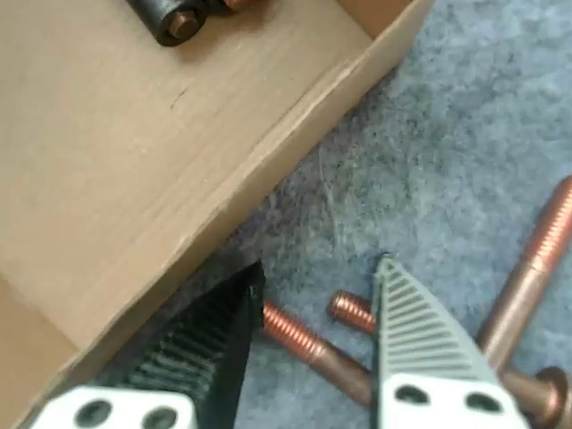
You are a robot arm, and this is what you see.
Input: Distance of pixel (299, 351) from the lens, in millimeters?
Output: Around 121 mm
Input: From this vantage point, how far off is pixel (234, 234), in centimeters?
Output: Around 12.9 cm
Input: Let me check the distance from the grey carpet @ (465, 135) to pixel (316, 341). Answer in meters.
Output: Around 0.075 m
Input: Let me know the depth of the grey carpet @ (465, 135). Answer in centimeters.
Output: Around 11.9 cm
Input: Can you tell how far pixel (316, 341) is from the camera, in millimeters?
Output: Around 121 mm
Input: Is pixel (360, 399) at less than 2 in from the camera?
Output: No
